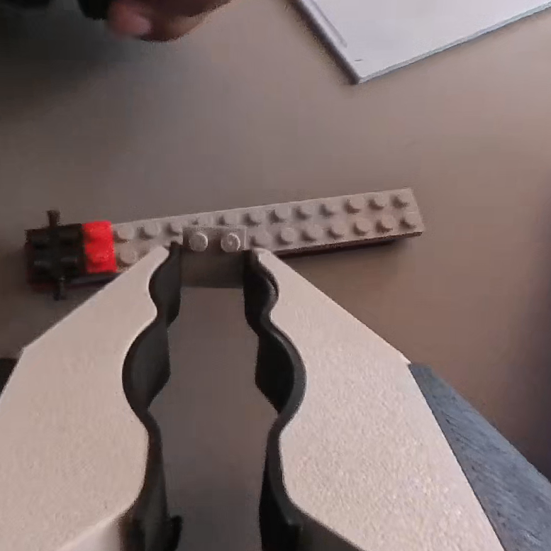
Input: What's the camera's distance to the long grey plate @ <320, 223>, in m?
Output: I'd say 0.184 m.
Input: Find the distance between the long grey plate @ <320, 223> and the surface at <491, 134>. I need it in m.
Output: Straight line: 0.077 m.
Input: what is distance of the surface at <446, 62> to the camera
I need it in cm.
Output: It's about 22.6 cm away.
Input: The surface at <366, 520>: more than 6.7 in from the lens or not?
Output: no
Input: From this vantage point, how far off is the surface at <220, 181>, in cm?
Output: Approximately 18.9 cm.
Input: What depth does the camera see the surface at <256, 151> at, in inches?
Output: 7.7 in.
